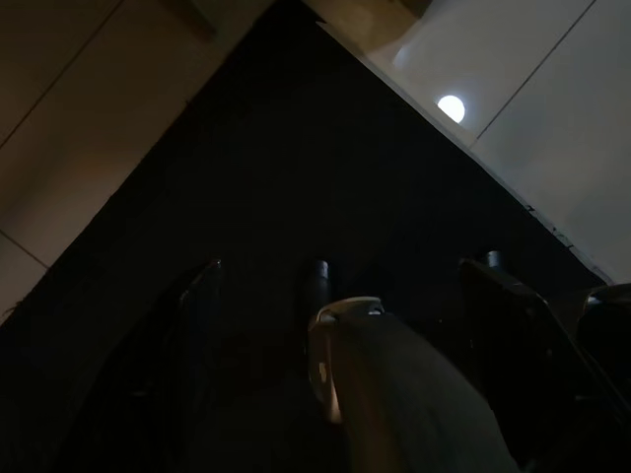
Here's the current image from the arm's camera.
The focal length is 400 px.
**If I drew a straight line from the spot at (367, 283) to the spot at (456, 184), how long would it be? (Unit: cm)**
20.6 centimetres or so.

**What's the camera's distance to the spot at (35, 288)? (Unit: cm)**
The camera is 60.5 centimetres from the spot at (35, 288).

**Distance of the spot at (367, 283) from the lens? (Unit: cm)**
It's roughly 62.4 centimetres from the lens.

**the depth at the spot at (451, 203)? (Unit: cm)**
Maybe 62.3 centimetres.

